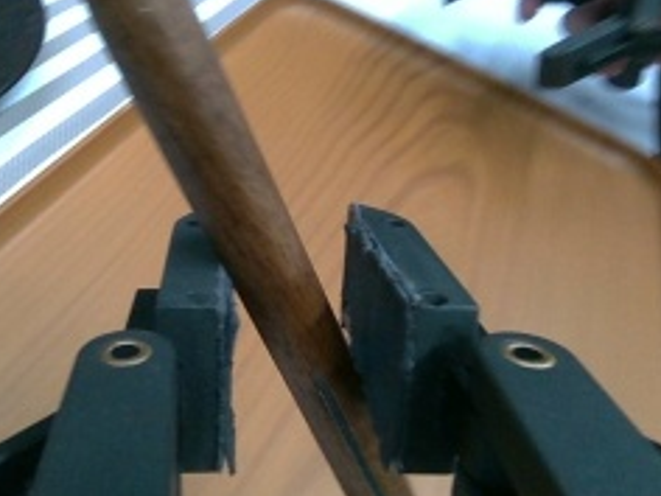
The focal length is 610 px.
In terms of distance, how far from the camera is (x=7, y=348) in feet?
0.585

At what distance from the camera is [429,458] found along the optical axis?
0.085m

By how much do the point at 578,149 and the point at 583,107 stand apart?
0.058m

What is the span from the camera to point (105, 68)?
28.8 cm

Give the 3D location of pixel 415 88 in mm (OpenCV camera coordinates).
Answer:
(49, -95, 368)

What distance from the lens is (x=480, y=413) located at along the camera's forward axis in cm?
7.2

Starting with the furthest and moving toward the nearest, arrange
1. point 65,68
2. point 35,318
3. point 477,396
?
point 65,68
point 35,318
point 477,396

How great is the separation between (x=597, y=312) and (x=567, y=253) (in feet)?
0.110

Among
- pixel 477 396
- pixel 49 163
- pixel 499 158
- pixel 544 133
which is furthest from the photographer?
pixel 544 133

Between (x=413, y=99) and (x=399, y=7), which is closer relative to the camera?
(x=413, y=99)

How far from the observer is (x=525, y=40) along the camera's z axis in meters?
0.469

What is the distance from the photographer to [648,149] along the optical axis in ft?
1.365

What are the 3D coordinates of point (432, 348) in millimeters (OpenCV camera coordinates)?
(12, 12, 79)

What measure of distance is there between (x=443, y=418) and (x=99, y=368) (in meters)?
0.044

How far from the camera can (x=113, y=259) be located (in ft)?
0.703

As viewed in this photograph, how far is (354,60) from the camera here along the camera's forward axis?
0.366m

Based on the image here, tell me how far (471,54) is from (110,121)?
271mm

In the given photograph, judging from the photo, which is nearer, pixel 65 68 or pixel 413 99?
pixel 65 68

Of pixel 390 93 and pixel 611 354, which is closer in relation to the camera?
pixel 611 354

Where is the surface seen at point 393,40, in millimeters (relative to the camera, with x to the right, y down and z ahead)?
(39, -132, 392)

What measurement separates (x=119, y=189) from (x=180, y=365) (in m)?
0.178

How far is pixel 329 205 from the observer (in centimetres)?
27.5

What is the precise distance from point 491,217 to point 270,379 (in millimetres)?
154
